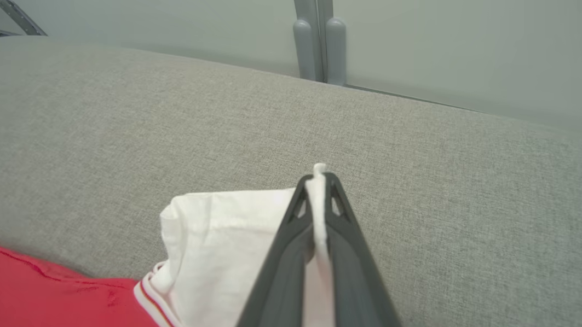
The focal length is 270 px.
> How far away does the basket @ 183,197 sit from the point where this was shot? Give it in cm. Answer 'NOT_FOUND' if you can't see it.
NOT_FOUND
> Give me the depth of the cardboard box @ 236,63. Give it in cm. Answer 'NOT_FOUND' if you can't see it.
NOT_FOUND
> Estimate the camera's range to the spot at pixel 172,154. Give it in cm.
About 23.4 cm.
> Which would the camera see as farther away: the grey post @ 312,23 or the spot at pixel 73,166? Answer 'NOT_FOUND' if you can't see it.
The grey post @ 312,23.
